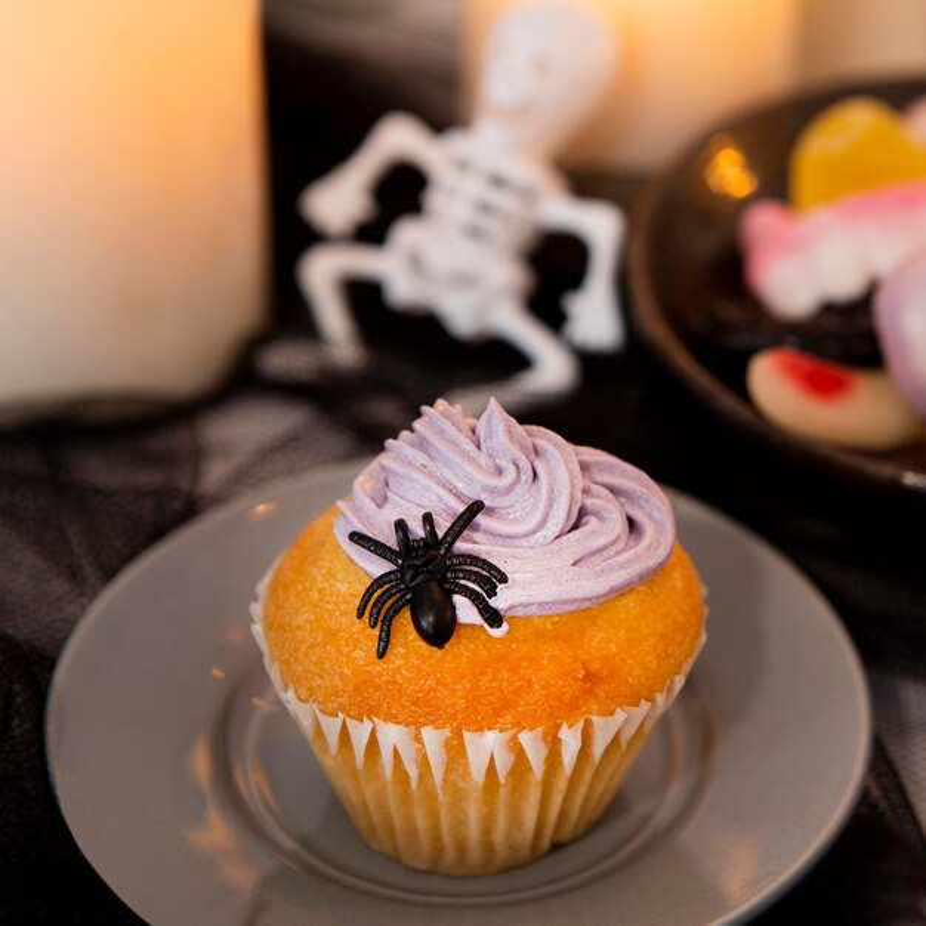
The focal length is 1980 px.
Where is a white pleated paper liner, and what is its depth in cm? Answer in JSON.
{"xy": [478, 743], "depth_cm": 30.4}
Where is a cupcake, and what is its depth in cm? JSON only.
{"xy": [480, 636], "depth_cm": 30.5}
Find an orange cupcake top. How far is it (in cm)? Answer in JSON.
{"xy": [474, 657], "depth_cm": 30.3}
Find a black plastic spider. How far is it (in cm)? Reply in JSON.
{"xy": [428, 580], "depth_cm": 29.9}
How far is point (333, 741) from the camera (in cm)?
31.4
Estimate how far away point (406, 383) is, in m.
0.444
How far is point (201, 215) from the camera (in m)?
0.434
